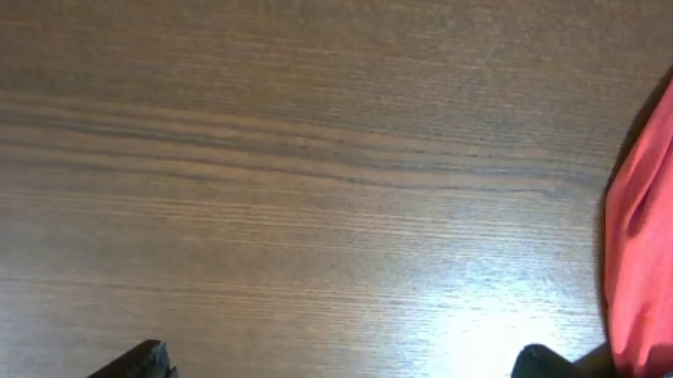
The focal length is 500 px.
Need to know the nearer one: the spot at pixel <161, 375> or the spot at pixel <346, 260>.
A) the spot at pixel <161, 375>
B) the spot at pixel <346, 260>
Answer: A)
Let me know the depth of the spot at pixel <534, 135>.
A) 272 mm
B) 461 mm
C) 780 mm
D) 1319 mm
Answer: A)
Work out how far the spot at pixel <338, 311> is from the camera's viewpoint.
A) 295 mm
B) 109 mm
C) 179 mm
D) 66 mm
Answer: A)
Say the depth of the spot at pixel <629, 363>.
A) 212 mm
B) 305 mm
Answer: B)
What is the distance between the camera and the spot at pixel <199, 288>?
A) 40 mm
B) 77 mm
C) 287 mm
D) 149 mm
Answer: C)
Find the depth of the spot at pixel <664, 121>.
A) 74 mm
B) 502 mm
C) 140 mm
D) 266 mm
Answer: D)
